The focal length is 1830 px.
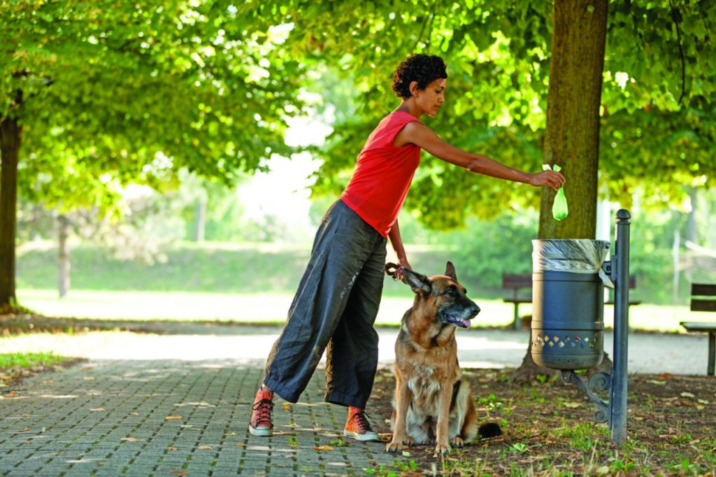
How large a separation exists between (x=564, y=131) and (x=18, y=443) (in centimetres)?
740

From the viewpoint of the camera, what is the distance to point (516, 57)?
20.7m

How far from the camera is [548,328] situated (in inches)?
457

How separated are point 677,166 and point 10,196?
13.0 m

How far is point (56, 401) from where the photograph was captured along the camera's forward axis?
1521 centimetres

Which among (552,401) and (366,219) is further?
(552,401)

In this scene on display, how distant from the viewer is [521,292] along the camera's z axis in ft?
228

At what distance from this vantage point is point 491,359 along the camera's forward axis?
26.1 meters

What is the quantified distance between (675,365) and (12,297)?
1574cm

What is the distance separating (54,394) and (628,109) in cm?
1447

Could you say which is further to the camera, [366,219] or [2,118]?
[2,118]

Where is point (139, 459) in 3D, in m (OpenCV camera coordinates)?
(-1.23, 1.25, 10.29)

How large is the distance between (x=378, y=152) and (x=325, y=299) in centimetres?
105

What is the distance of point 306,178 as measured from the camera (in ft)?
117

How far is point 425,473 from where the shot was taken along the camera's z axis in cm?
1014

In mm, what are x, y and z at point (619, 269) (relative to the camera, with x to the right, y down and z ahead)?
(1665, 198, 11617)

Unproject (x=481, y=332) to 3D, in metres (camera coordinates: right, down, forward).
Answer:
(2.53, 1.93, 37.51)

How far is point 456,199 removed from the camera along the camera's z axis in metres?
37.6

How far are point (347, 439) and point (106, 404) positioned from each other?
3251 millimetres

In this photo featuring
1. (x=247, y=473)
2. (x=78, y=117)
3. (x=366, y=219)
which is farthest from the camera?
(x=78, y=117)

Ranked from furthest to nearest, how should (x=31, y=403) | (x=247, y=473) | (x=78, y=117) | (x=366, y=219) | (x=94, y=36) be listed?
(x=78, y=117), (x=94, y=36), (x=31, y=403), (x=366, y=219), (x=247, y=473)

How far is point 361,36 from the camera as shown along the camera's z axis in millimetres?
22159

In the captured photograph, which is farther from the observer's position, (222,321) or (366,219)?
(222,321)
